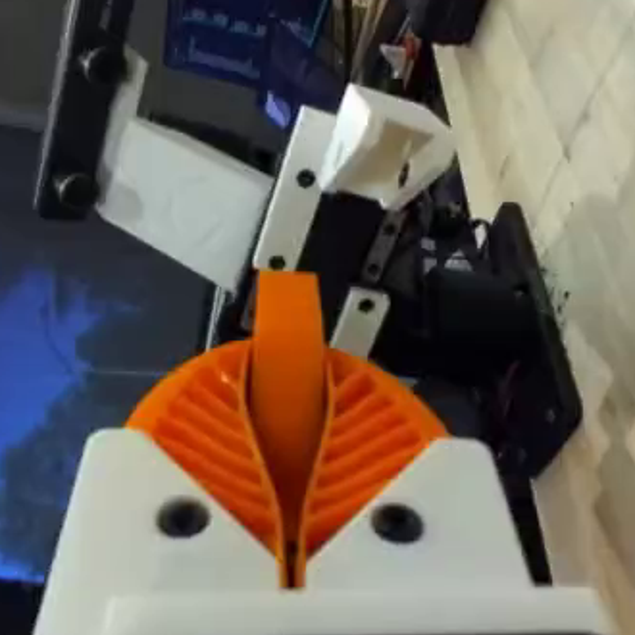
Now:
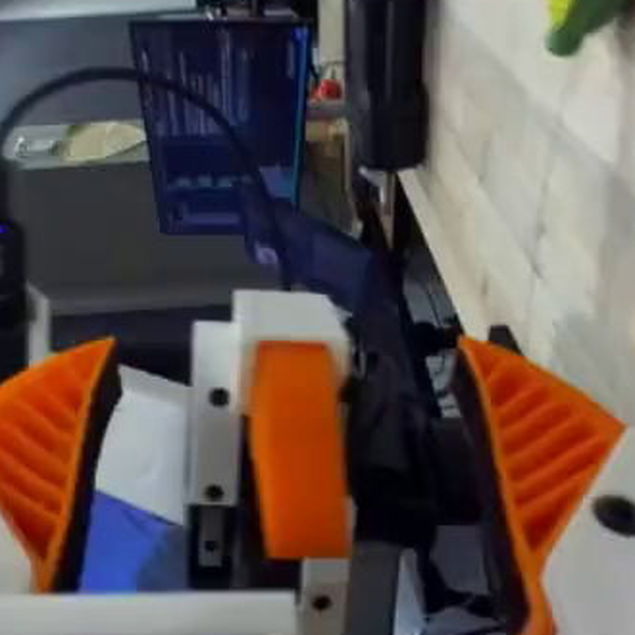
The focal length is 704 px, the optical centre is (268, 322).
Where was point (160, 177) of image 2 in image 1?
[177, 3]
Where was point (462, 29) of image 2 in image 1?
out of view
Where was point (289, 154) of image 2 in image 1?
[312, 15]
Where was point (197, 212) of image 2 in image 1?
[204, 51]
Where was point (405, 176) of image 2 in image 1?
[442, 55]
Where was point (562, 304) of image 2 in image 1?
[585, 187]
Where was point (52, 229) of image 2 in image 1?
[39, 35]
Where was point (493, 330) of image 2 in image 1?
[506, 206]
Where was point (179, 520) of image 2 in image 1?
[231, 286]
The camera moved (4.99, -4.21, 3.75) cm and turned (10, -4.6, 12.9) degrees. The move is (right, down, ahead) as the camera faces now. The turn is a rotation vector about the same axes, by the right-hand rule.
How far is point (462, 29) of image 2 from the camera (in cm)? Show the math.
Same point in image 1: out of view, so can't triangulate
Estimated depth ≈ 51.9 cm
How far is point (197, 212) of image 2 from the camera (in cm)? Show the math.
Same point in image 1: (204, 51)
Lens distortion: small
With the camera's turn undone = (204, 51) rotated by (-10, 4.6, -12.9) degrees = (220, 198)
Shift in x = 220 − 197 = 23 px
Pixels from centre = 220 − 268 = -48 px
Depth = (focal length × move right − pixels from centre × move ahead) ÷ shift = (704 × 4.99 − (-48) × 3.75) ÷ 23 = (3512.96 − (-180)) ÷ 23 = 3692.96 ÷ 23 = 160.6 cm
